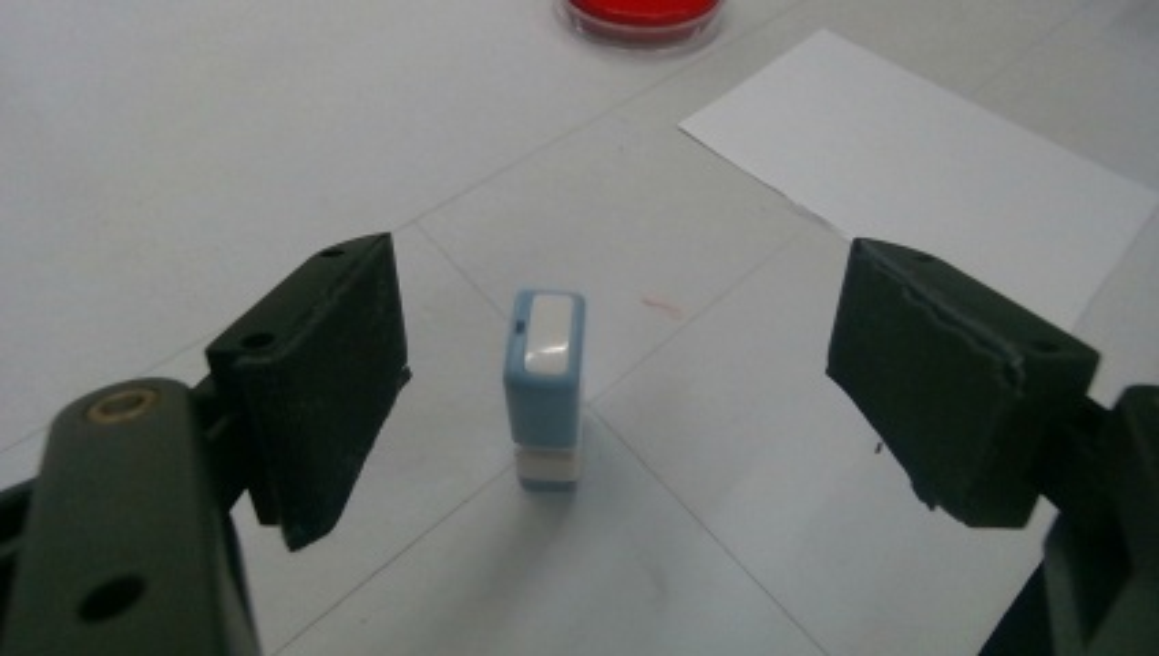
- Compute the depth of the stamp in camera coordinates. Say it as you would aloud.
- Eleven centimetres.
